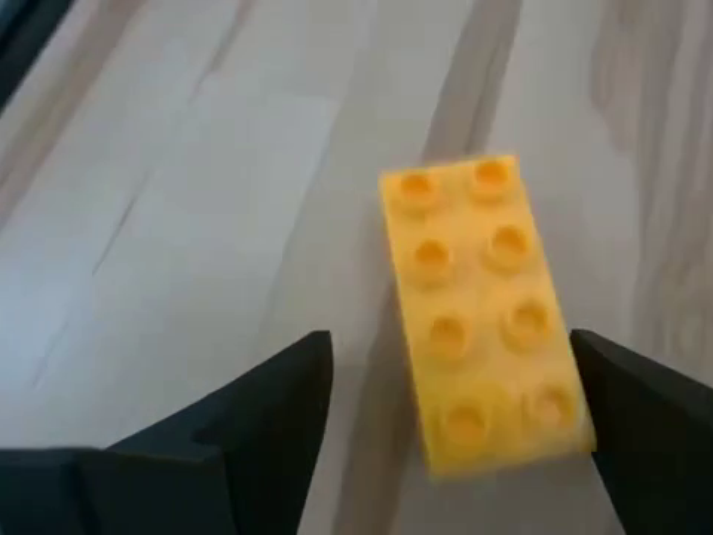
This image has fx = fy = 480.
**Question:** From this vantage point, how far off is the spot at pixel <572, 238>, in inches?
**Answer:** 4 inches

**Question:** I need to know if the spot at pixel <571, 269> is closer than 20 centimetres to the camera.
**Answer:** yes

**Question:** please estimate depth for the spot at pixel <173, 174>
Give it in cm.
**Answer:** 12 centimetres

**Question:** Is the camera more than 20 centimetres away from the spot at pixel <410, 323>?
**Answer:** no

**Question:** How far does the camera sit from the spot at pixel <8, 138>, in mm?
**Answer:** 134 millimetres

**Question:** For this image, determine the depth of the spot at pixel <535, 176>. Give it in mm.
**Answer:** 112 millimetres

